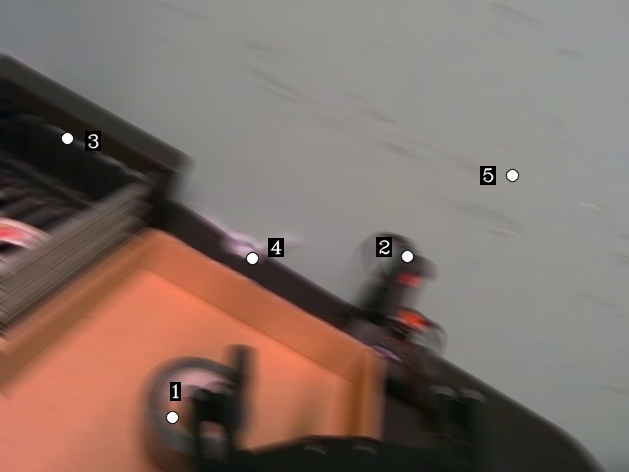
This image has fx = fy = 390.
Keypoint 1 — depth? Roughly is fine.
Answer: 22 cm
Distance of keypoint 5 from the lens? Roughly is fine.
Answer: 31 cm
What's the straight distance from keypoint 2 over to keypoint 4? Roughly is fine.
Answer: 15 cm
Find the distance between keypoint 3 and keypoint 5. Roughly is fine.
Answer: 35 cm
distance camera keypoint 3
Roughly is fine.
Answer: 29 cm
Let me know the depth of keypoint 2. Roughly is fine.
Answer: 35 cm
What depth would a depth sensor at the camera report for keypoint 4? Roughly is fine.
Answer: 39 cm
